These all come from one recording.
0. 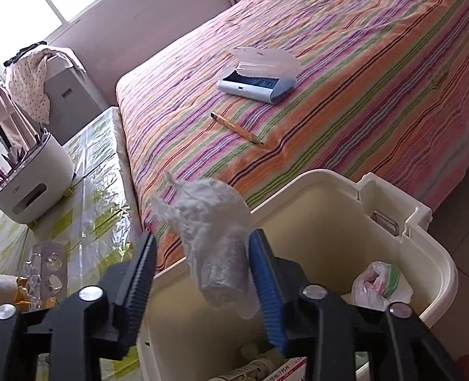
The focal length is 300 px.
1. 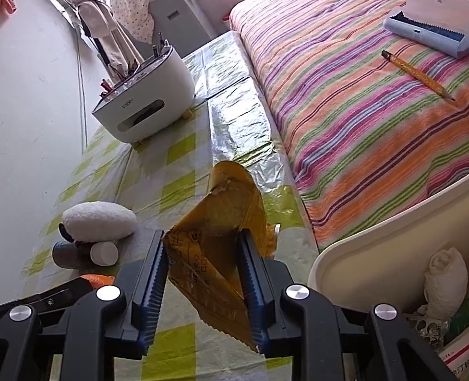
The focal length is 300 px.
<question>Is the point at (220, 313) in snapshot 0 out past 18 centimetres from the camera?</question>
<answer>yes</answer>
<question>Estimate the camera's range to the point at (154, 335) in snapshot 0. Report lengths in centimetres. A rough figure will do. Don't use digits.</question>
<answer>twenty-two centimetres</answer>
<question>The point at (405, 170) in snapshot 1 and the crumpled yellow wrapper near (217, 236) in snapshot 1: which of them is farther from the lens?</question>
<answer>the point at (405, 170) in snapshot 1</answer>
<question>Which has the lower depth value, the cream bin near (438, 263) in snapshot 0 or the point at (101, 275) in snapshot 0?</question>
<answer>the cream bin near (438, 263) in snapshot 0</answer>
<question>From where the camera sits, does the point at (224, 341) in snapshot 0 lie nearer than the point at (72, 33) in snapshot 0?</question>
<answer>yes</answer>
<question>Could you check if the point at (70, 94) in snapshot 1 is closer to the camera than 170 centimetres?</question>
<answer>yes</answer>
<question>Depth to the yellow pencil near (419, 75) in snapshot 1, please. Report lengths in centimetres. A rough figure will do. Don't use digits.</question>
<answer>twenty-seven centimetres</answer>
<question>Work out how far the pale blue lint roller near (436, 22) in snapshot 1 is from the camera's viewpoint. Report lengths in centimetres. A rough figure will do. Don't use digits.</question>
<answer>twenty-eight centimetres</answer>
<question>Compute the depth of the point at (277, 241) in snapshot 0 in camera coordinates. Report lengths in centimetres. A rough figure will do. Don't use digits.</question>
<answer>twenty-seven centimetres</answer>
